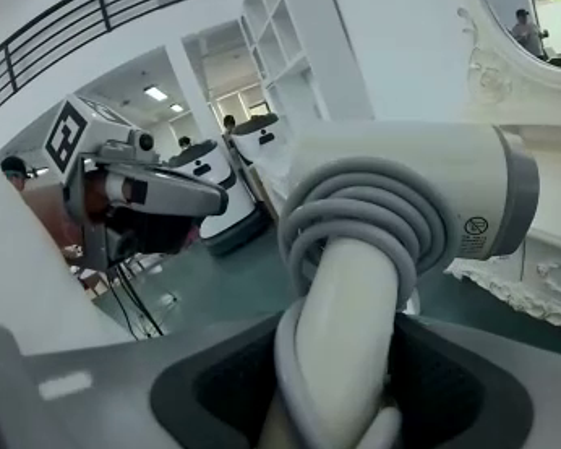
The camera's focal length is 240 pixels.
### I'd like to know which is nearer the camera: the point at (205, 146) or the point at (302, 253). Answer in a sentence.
Between the point at (302, 253) and the point at (205, 146), the nearer to the camera turns out to be the point at (302, 253).

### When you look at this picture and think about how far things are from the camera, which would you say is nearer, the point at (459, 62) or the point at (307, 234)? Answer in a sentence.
When the point at (459, 62) and the point at (307, 234) are compared by distance to the camera, the closer is the point at (307, 234).

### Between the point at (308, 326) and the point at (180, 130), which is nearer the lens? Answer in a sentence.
Between the point at (180, 130) and the point at (308, 326), the lens is nearest to the point at (308, 326).

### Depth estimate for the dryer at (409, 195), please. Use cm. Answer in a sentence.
The distance between the camera and the dryer at (409, 195) comes out to 8.6 cm.

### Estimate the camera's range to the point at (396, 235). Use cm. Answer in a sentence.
The distance between the lens and the point at (396, 235) is 8.8 cm.

